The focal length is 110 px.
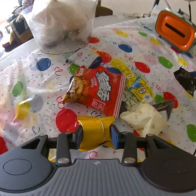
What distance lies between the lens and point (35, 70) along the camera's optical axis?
26.4 centimetres

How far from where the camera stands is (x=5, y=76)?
254 millimetres

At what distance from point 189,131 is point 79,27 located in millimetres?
389

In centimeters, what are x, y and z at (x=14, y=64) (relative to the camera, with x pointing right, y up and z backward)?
(-26.7, 10.9, -27.8)

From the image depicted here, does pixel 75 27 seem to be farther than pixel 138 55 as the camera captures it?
No

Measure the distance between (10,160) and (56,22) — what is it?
285 millimetres

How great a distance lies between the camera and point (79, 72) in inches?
8.79

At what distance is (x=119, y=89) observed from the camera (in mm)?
221

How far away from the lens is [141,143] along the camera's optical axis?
0.091 meters

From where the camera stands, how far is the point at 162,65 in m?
0.303

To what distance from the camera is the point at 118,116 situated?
0.690 feet

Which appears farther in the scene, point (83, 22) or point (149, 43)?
point (149, 43)

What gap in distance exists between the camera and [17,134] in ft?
0.583

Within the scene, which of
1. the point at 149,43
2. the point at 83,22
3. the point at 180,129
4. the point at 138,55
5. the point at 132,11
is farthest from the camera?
the point at 132,11

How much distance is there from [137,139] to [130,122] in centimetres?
9.7

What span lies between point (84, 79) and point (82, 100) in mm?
41

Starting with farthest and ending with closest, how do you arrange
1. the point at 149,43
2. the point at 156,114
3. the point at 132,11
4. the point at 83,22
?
the point at 132,11 > the point at 149,43 > the point at 83,22 > the point at 156,114

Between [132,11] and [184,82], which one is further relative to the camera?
[132,11]

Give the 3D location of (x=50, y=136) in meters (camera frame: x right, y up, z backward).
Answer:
(-0.086, -0.069, -0.185)

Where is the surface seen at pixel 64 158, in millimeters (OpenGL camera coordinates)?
(-20, -37, -60)

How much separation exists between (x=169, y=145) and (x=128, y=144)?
0.110 feet

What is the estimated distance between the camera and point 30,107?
21.0 cm

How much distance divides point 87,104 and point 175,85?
0.827 ft
